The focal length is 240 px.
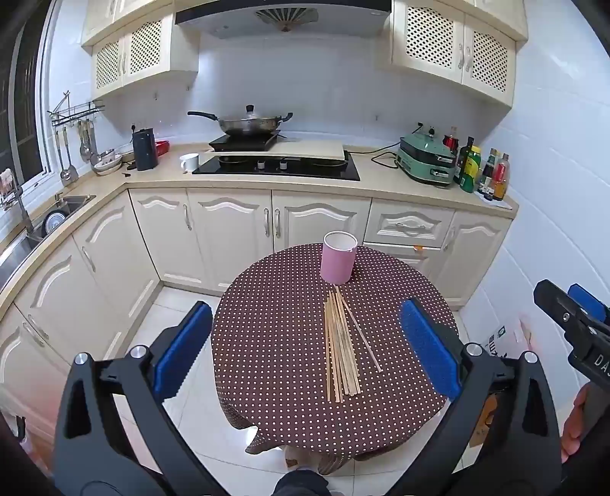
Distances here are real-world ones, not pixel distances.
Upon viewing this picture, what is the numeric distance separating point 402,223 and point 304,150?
537 millimetres

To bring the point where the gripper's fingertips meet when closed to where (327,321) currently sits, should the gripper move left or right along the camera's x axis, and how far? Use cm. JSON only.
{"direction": "right", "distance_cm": 4.5}

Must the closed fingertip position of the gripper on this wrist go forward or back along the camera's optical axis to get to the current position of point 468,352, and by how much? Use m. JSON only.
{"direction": "back", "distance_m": 0.067}

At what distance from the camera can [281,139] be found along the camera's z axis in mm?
1180

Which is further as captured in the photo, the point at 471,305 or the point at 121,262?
the point at 471,305

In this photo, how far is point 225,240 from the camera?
3.523ft

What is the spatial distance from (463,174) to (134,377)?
1309 mm

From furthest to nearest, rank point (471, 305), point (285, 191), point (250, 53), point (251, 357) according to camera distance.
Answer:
point (471, 305) → point (250, 53) → point (285, 191) → point (251, 357)

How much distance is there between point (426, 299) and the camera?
52.9cm

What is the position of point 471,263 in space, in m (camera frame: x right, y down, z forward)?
(0.890, 0.148, 1.041)

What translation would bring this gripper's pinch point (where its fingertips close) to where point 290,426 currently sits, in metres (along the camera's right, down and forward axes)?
(-0.025, 0.270, 0.154)

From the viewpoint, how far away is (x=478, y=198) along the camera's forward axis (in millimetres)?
923

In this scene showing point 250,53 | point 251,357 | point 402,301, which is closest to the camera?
point 251,357

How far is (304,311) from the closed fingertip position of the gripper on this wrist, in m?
0.39

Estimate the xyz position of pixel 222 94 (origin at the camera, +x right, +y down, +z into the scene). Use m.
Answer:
(-0.502, -0.853, 1.168)

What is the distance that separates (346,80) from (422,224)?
87.8cm

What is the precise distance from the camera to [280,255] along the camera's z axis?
0.66 metres

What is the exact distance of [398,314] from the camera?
49.2cm

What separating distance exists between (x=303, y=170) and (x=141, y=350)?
0.99 metres

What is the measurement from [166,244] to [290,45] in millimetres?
1298

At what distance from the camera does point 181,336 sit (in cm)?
7.6

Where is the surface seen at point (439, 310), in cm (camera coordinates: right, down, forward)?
(33.1, 18.4, 49.7)

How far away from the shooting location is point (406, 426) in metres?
0.27

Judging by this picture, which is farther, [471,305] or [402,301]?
[471,305]

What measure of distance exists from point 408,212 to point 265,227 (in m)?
0.61

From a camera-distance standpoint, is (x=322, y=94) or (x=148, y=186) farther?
(x=322, y=94)

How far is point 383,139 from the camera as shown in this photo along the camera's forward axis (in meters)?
1.27
